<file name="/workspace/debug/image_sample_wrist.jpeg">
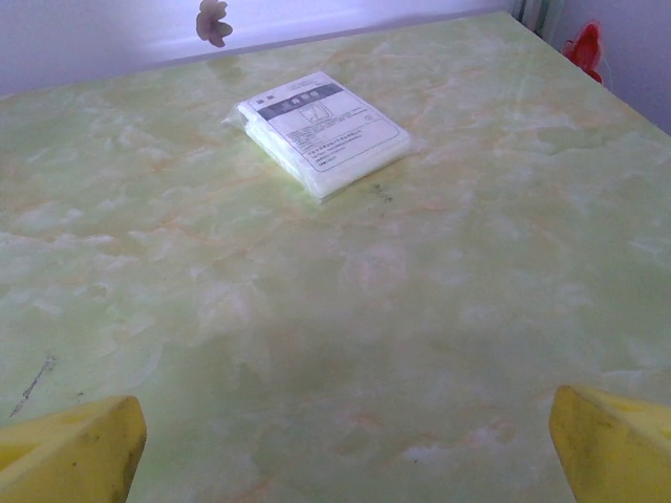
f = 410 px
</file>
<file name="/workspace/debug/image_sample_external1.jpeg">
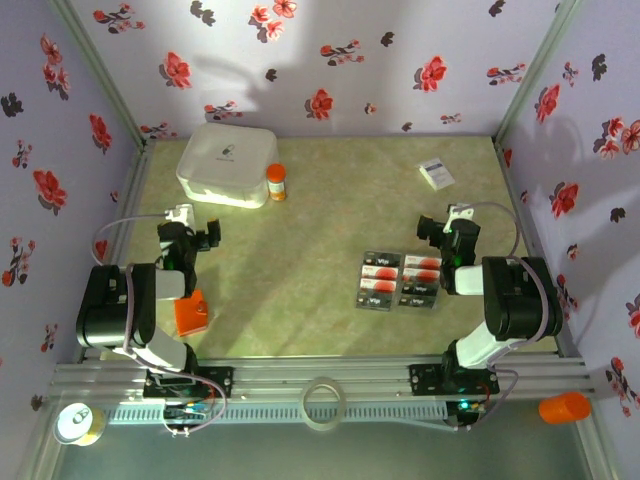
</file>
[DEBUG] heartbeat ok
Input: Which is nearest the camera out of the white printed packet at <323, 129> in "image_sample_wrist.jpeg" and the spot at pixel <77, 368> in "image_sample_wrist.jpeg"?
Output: The spot at pixel <77, 368> in "image_sample_wrist.jpeg".
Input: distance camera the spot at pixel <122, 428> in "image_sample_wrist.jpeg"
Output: 8.7 centimetres.
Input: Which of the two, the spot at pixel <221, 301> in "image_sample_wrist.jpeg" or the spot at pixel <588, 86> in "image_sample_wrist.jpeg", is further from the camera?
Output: The spot at pixel <588, 86> in "image_sample_wrist.jpeg".
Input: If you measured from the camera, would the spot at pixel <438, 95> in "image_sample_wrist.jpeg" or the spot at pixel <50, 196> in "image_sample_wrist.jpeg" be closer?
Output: The spot at pixel <50, 196> in "image_sample_wrist.jpeg".
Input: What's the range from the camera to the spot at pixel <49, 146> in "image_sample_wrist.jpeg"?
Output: 29.9 centimetres.
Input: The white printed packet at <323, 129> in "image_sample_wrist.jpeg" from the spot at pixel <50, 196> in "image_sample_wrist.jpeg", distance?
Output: 18.1 centimetres.
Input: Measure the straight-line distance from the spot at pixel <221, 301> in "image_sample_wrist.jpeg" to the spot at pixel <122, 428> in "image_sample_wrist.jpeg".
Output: 11.0 centimetres.
